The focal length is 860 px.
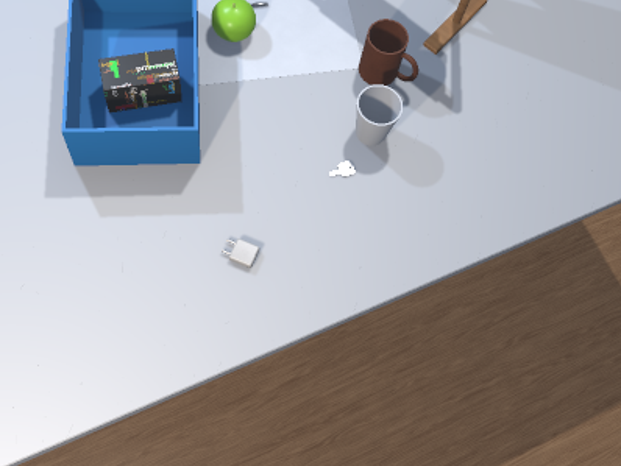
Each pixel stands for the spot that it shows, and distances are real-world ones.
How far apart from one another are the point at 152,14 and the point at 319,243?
0.510 meters

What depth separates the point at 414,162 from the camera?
144.7cm

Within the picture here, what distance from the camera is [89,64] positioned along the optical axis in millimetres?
1453

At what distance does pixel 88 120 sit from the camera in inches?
55.74

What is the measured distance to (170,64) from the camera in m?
1.382

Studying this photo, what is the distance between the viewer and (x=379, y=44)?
4.875 feet

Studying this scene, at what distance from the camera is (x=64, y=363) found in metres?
1.279

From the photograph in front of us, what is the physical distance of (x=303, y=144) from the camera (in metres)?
1.441

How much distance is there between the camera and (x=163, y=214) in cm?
137.4

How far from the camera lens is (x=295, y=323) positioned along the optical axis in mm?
1331

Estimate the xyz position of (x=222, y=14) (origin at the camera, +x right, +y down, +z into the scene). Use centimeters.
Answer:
(-14.9, -36.9, 143.8)

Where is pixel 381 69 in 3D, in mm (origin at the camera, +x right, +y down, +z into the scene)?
(120, -277, 1438)

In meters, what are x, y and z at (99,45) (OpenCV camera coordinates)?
(-0.362, -0.321, 1.467)

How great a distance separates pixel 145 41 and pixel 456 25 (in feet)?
1.823
